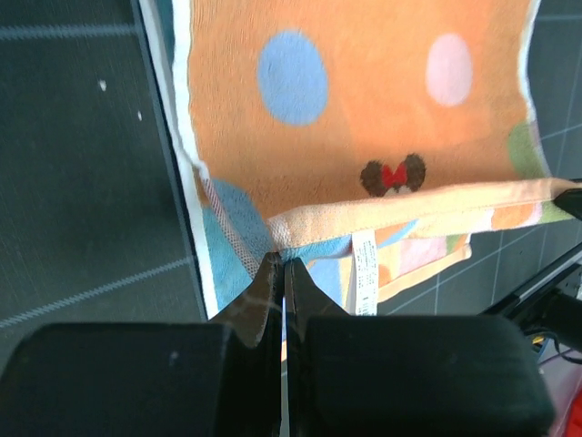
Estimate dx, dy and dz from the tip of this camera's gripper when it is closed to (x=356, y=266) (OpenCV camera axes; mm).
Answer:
(31, 1, 3)

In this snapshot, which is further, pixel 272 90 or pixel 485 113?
pixel 485 113

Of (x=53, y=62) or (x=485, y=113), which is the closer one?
(x=53, y=62)

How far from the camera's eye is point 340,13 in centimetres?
19.2

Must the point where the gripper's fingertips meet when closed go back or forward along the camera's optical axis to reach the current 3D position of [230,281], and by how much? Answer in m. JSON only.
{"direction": "forward", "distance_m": 0.054}

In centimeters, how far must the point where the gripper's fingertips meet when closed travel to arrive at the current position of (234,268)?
6.0

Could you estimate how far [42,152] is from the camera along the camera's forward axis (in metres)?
0.14

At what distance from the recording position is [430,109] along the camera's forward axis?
0.24 meters

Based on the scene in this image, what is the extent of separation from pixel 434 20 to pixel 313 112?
0.11 metres

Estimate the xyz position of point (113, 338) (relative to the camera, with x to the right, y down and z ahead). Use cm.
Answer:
(-1.7, 1.1, 3.3)

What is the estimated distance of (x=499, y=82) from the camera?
10.30 inches

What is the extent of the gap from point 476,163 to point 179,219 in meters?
0.21

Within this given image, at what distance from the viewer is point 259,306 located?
0.09 m

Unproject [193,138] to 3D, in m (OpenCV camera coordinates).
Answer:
(-0.046, -0.038, 0.168)

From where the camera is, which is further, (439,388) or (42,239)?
(42,239)

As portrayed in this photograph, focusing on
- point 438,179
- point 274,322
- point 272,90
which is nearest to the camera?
point 274,322

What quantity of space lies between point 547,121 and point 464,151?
0.589 ft

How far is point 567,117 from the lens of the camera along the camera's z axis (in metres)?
0.38

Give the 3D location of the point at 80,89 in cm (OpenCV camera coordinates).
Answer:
(-8.5, -5.3, 14.2)

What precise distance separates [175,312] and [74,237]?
0.06 m

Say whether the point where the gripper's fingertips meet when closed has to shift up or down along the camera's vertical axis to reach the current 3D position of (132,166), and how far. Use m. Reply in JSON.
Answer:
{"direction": "up", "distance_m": 0.043}

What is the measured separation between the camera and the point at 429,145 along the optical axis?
24.4 cm

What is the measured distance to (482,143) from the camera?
26.0 centimetres

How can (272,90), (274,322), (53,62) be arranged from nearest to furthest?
1. (274,322)
2. (53,62)
3. (272,90)

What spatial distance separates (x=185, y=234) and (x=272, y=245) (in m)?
0.06

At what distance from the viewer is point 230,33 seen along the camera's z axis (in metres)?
0.16
